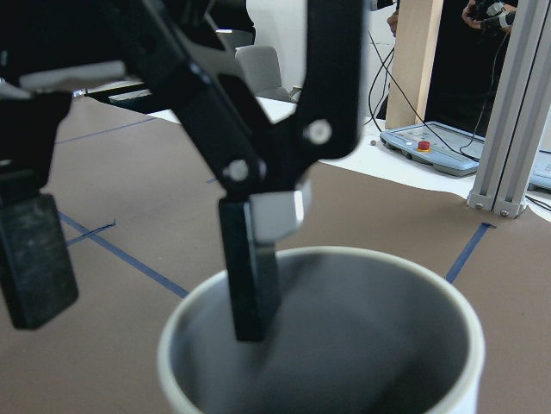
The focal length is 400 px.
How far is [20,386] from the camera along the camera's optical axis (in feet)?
1.04

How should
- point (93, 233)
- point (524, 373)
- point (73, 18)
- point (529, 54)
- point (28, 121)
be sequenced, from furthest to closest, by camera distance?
1. point (93, 233)
2. point (529, 54)
3. point (524, 373)
4. point (28, 121)
5. point (73, 18)

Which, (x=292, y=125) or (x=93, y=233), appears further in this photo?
(x=93, y=233)

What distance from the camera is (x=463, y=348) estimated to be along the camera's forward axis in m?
0.11

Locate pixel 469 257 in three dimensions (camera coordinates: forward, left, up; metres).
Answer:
(0.471, -0.228, -0.061)

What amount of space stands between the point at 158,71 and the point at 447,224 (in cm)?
51.0

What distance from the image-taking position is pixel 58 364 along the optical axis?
0.34 metres

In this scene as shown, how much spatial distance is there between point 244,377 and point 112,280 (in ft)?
1.12

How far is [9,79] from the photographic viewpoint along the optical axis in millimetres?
105

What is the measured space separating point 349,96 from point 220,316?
8.0cm

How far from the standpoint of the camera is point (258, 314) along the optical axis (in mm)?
103

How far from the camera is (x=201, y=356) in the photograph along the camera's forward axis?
0.402ft

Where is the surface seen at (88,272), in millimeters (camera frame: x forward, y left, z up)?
(451, 213, -75)

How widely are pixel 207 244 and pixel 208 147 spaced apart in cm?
41.0

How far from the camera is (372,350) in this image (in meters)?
0.15

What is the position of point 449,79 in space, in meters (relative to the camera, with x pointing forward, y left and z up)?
(1.339, -0.582, 0.423)

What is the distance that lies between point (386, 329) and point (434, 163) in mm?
872

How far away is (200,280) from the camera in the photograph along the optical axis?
437 millimetres

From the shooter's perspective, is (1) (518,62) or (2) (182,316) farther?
(1) (518,62)

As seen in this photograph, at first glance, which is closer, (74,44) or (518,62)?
(74,44)

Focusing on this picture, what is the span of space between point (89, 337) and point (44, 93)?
1.027 ft

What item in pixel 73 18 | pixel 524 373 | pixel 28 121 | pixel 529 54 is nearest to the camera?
pixel 73 18

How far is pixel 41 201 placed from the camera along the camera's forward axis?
0.12m
